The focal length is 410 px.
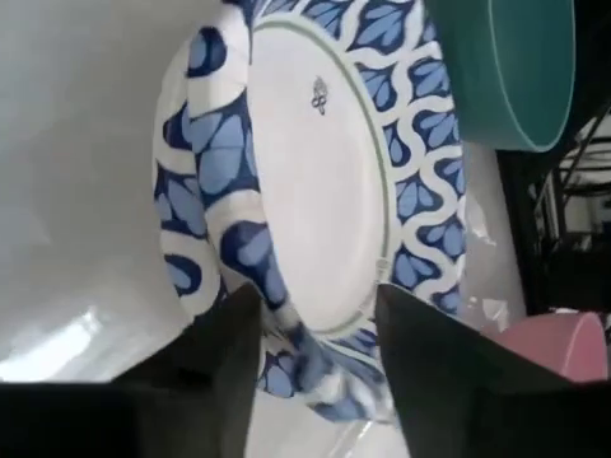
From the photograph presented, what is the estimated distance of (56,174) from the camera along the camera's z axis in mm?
145

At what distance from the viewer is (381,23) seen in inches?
8.23

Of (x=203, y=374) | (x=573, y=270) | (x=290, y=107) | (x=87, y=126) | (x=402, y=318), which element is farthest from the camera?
(x=573, y=270)

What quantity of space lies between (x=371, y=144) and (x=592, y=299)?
35.8 cm

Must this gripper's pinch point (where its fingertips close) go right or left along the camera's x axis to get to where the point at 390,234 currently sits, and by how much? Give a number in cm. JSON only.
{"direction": "right", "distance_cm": 4.6}

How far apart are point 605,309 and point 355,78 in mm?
393

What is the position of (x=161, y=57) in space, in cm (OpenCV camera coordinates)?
(-6.4, -7.6, 17.7)

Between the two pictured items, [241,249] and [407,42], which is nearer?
[241,249]

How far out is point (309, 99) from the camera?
20.8 cm

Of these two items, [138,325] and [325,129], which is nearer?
[138,325]

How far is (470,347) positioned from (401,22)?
18.7 cm

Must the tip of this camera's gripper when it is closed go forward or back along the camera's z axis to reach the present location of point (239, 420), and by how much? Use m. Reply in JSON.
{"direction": "back", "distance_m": 0.033}

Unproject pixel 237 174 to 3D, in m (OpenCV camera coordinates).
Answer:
(-0.018, -0.014, 0.108)

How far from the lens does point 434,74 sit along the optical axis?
0.22 meters

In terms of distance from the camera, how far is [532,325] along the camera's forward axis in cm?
35.6

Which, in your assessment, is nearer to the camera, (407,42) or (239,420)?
(239,420)

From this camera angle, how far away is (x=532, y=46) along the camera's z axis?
1.040 ft

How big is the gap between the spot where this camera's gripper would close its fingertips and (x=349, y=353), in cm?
9.3

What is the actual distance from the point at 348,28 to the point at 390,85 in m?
0.04

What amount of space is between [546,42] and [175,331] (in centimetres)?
32.8

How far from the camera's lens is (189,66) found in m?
0.11

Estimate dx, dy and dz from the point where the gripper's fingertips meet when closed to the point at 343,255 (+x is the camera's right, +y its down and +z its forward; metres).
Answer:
(0.017, -0.005, 0.116)

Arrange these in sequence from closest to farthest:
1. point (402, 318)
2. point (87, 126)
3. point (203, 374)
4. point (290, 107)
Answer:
point (203, 374) < point (402, 318) < point (87, 126) < point (290, 107)

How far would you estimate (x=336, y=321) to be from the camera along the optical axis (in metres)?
0.21

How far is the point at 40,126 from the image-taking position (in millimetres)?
142

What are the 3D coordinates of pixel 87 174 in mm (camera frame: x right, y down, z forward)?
(-85, -21, 153)

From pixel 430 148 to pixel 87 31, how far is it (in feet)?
0.59
